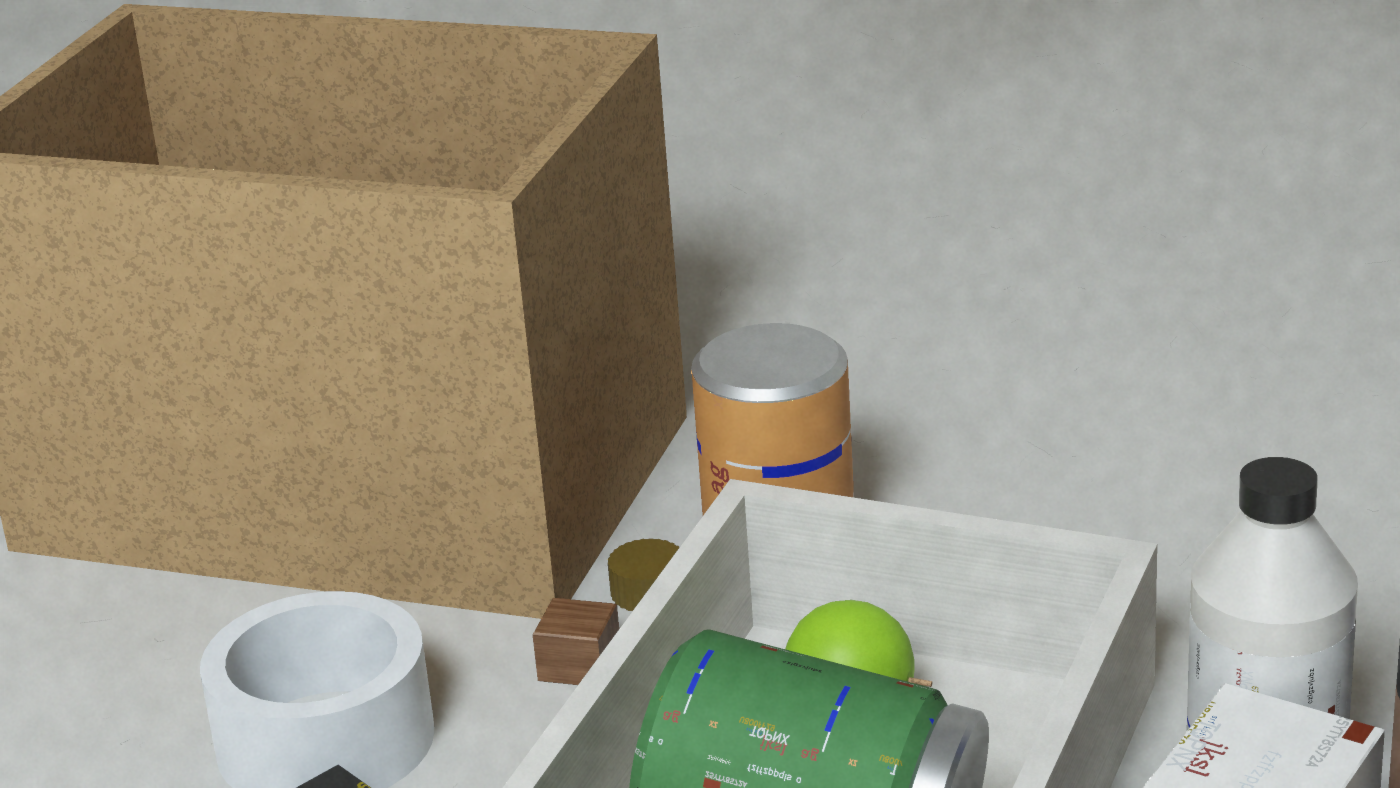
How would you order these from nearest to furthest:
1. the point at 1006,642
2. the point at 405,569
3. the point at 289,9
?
the point at 1006,642
the point at 405,569
the point at 289,9

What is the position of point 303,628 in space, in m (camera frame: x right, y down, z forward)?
(-0.181, 0.107, 1.221)

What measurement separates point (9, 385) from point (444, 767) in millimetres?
311

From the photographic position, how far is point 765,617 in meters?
1.254

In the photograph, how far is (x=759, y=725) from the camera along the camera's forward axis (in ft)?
3.241

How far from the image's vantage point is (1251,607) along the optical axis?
1050mm

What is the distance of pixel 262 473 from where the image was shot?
4.235 feet

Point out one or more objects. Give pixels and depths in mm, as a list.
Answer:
- block [572,638]: 1217 mm

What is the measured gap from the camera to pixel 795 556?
123.0cm

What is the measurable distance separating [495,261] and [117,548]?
0.944 ft

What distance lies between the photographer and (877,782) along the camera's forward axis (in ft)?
3.187

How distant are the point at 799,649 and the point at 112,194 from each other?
15.07 inches

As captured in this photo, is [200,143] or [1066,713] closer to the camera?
[1066,713]

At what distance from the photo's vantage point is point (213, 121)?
143.2cm

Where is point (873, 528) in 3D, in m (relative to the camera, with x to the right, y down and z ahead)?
(0.078, 0.060, 1.205)

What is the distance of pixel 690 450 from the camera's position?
55.59 inches

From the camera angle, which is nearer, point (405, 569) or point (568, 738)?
point (568, 738)

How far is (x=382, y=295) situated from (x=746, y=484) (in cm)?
18.7
